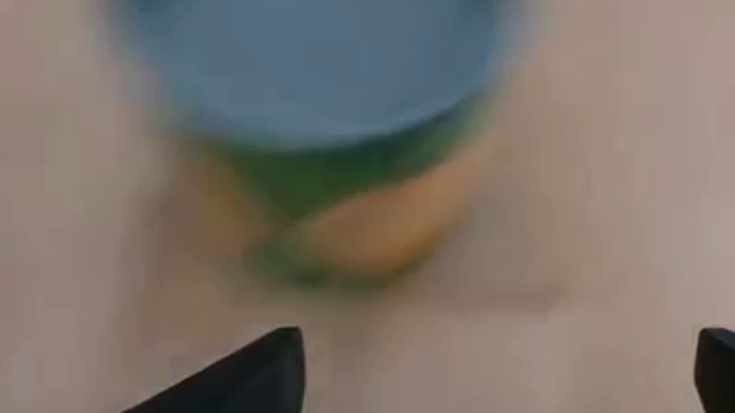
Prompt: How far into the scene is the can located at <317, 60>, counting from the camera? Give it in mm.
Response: Depth: 105 mm.

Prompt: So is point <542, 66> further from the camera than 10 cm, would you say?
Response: Yes.

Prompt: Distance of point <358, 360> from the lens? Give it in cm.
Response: I'd estimate 13.2 cm.

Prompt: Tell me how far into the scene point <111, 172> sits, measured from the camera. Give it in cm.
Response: The camera is 15.2 cm from point <111, 172>.

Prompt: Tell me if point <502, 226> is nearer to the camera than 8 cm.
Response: No.

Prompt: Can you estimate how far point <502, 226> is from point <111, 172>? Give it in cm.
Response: Approximately 8.9 cm.

